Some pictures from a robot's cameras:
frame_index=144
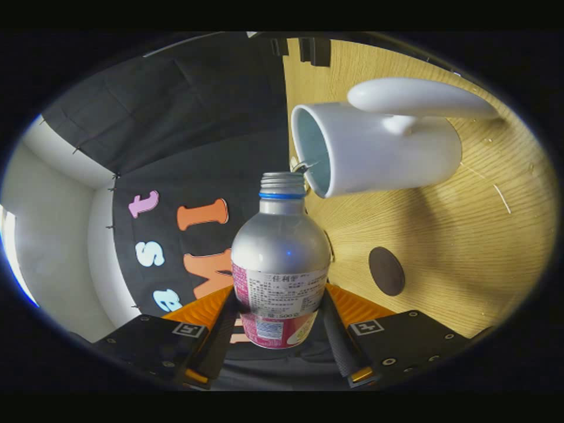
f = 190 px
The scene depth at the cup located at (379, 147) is 9 cm.
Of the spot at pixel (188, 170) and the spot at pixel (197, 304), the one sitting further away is the spot at pixel (188, 170).
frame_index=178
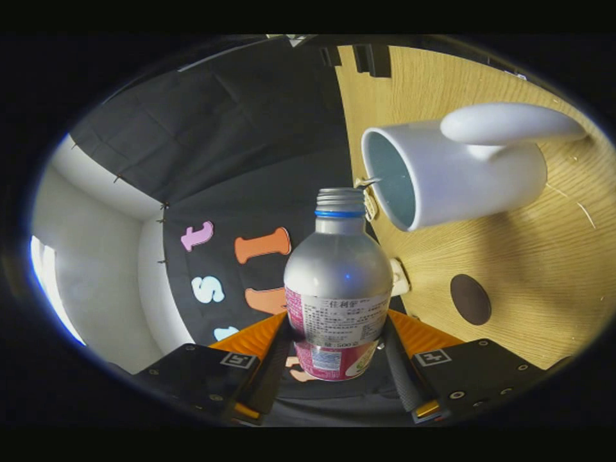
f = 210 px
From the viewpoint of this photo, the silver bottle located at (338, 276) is 10 cm away.
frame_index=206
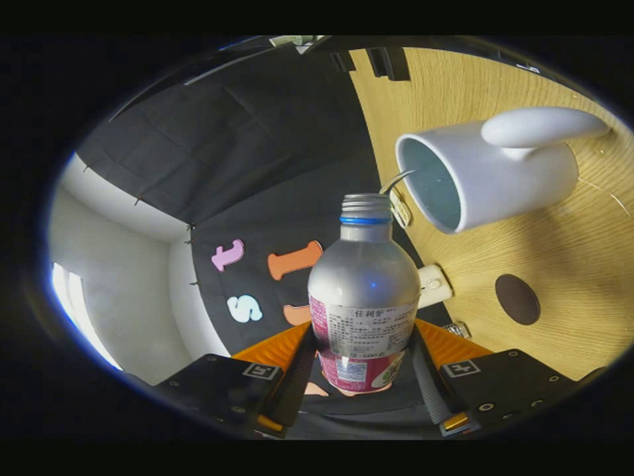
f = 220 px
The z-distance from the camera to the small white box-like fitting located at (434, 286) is 47 cm.
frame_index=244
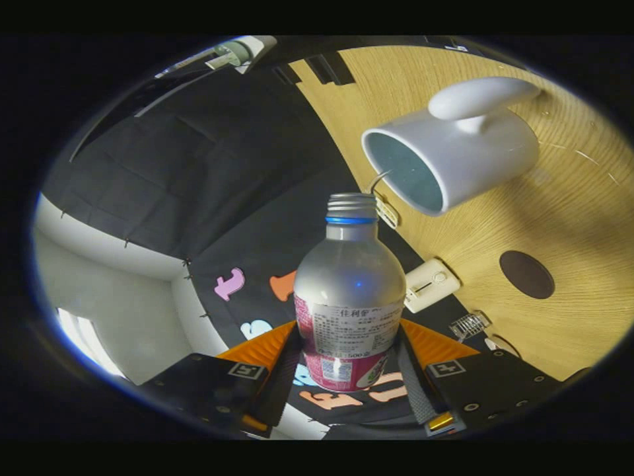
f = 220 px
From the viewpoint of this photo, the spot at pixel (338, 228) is 11 cm away.
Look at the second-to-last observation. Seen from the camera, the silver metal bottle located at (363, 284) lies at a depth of 9 cm.
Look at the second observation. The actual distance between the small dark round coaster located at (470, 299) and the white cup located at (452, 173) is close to 22 cm.
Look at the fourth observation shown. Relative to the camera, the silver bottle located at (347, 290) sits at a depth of 9 cm.
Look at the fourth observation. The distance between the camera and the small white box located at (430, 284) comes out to 49 cm.
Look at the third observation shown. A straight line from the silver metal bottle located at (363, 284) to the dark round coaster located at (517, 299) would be 24 cm long.
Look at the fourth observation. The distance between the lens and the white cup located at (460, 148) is 8 cm.
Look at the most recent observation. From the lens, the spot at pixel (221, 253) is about 114 cm away.
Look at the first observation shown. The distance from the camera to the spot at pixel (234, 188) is 95 cm.
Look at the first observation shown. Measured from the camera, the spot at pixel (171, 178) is 94 cm away.
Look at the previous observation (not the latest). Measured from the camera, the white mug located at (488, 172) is 7 cm away.
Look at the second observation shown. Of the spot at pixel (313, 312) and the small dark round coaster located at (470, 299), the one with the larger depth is the small dark round coaster located at (470, 299).
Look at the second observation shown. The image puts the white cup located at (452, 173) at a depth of 8 cm.
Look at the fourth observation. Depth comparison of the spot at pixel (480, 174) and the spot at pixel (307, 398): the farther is the spot at pixel (307, 398).
